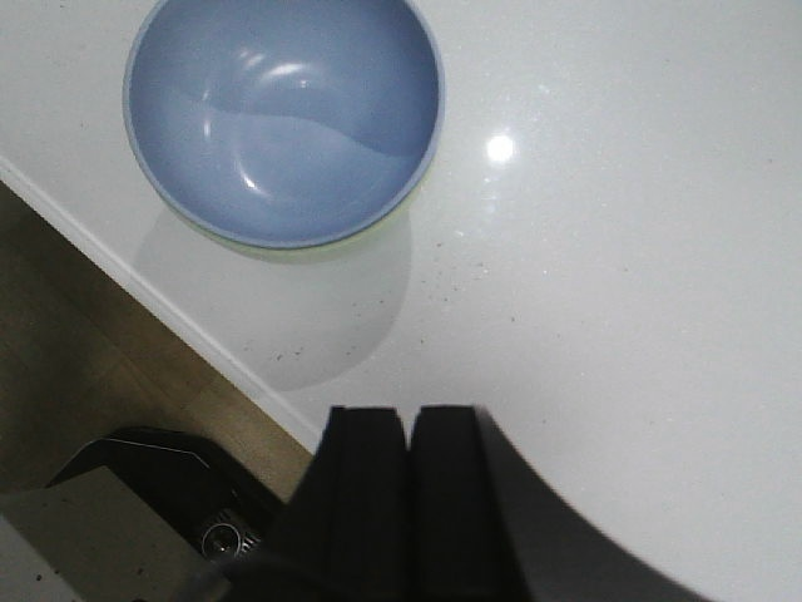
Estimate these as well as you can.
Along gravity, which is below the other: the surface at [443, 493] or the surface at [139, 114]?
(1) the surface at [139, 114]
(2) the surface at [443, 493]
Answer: (1) the surface at [139, 114]
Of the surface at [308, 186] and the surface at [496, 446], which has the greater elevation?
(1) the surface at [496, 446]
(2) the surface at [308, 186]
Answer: (1) the surface at [496, 446]
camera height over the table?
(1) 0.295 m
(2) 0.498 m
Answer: (1) 0.295 m
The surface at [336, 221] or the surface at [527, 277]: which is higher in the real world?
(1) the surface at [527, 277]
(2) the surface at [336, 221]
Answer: (2) the surface at [336, 221]
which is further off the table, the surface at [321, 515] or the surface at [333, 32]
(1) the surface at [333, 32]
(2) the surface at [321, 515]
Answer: (2) the surface at [321, 515]
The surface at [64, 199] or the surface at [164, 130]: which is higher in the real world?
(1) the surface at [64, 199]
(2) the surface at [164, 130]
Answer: (2) the surface at [164, 130]
